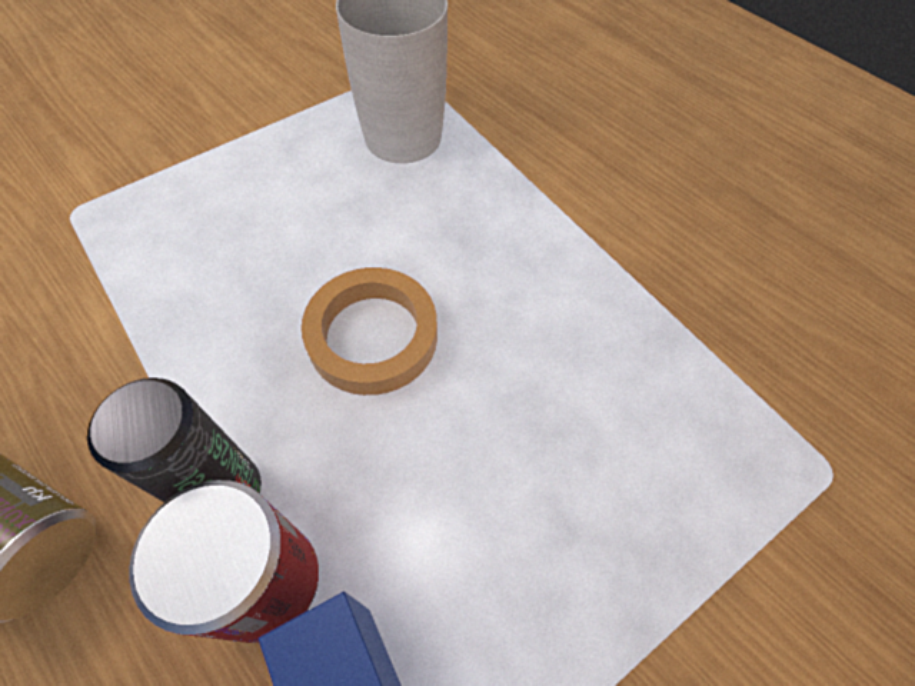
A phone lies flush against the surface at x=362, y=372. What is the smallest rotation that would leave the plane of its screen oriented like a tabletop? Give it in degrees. 0 deg
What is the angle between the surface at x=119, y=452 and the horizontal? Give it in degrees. 0 deg
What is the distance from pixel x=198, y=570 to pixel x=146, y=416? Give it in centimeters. 8.2 centimeters
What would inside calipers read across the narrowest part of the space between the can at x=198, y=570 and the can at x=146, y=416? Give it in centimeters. 0.7 centimeters
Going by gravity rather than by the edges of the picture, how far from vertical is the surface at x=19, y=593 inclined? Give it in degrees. 0 deg
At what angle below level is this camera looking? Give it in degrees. 60 deg
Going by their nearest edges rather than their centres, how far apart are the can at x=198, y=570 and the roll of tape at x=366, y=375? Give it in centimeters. 10.7 centimeters
